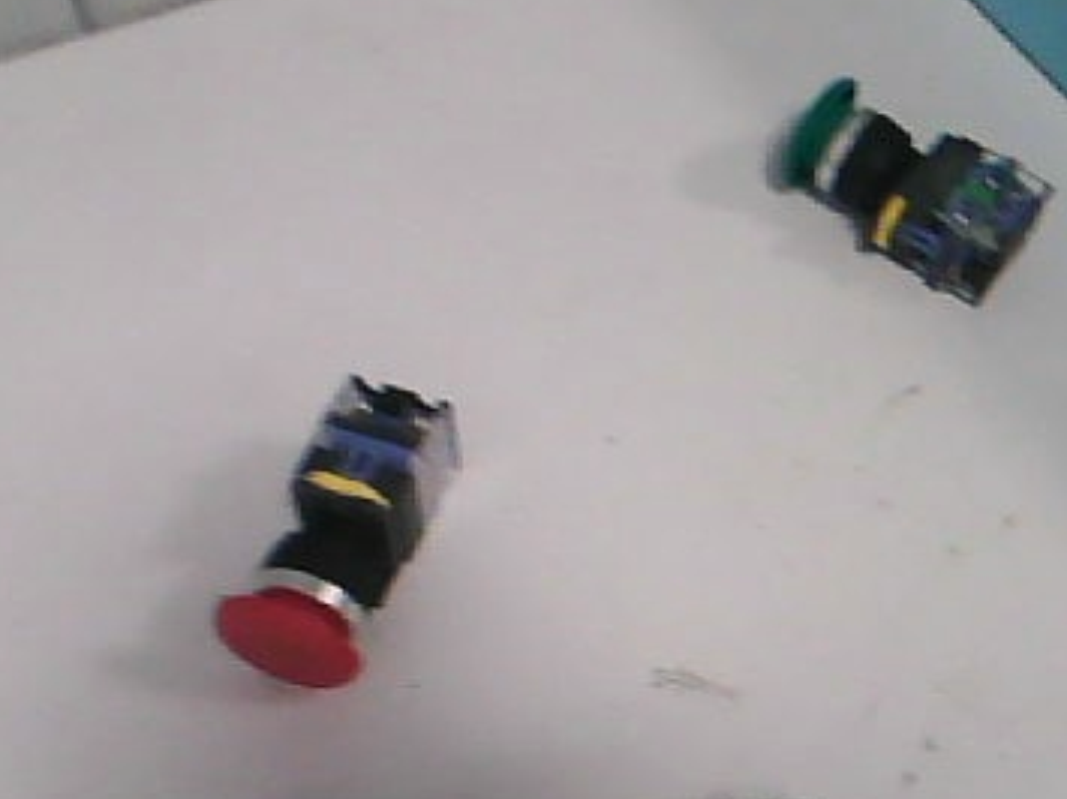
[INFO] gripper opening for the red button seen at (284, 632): 3.6 cm
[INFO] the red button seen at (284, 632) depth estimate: 35.0 cm
